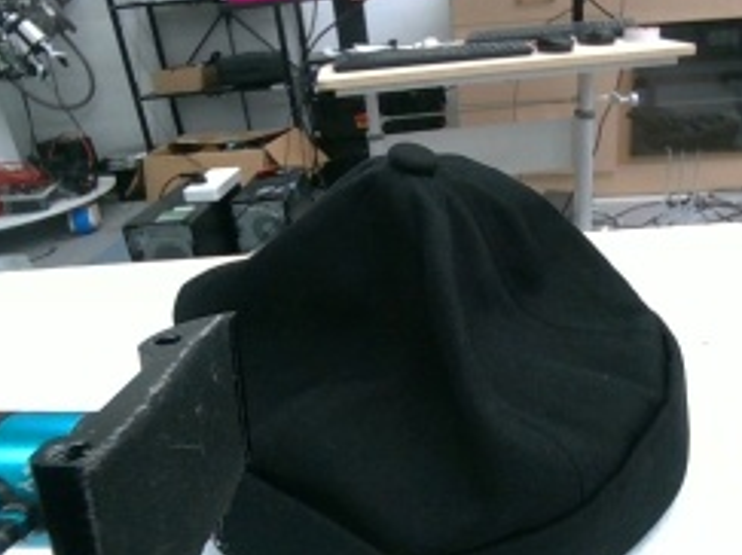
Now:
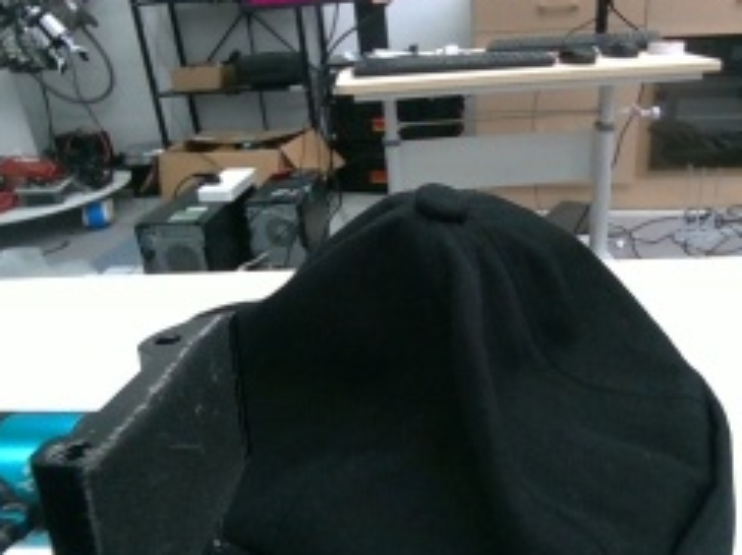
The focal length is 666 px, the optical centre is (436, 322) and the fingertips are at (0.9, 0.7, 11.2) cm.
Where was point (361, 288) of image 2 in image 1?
[344, 238]
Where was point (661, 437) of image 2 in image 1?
[619, 364]
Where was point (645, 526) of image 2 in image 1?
[602, 431]
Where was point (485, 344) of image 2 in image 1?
[455, 279]
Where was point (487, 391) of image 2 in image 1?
[457, 320]
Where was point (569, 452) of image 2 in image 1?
[534, 376]
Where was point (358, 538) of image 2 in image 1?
[347, 451]
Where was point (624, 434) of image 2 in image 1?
[585, 363]
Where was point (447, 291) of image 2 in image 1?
[419, 235]
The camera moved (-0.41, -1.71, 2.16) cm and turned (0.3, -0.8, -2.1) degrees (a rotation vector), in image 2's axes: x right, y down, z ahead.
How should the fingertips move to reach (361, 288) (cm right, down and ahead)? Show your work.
Same point in image 1: (344, 238)
Lens distortion: small
Without the rotation = (344, 238) rotated by (-0.3, 0.8, 2.1) degrees = (357, 239)
Disparity in y = 239 - 288 = -49 px
Pixels from centre = 239 - 322 = -83 px
Depth = (focal length * move down - pixels from centre * move ahead) / disparity = (666 * (-1.71) - (-83) * 2.16) / (-49) = (-1138.86 - (-179.28)) / (-49) = -959.58 / (-49) = 19.6 cm
Right of the camera = (x - centre x) * depth / focal length = (361 - 436) * 19.6 / 666 = -2.2 cm
Down from the camera = (y - centre y) * depth / focal length = (288 - 322) * 19.6 / 666 = -1.0 cm
From the fingertips = (right, down, depth) - fingertips = (-2.2, -1.0, 19.6) - (0.9, 0.7, 11.2) = (-3.1, -1.7, 8.4) cm
Is that point where the fingertips would close? no
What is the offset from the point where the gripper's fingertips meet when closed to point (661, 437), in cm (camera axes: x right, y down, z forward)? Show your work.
Same point in image 1: (619, 364)
Lens distortion: small
Without the rotation = (619, 364) rotated by (-0.3, 0.8, 2.1) degrees = (627, 375)
Disparity in y = 375 - 437 = -62 px
Pixels from centre = 375 - 322 = 53 px
Depth = (focal length * move down - pixels from centre * move ahead) / disparity = (666 * (-1.71) - 53 * 2.16) / (-62) = (-1138.86 - 114.48) / (-62) = -1253.34 / (-62) = 20.2 cm
Right of the camera = (x - centre x) * depth / focal length = (661 - 436) * 20.2 / 666 = 6.8 cm
Down from the camera = (y - centre y) * depth / focal length = (437 - 322) * 20.2 / 666 = 3.5 cm
From the fingertips = (right, down, depth) - fingertips = (6.8, 3.5, 20.2) - (0.9, 0.7, 11.2) = (5.9, 2.8, 9.0) cm
Is that point where the fingertips would close? no
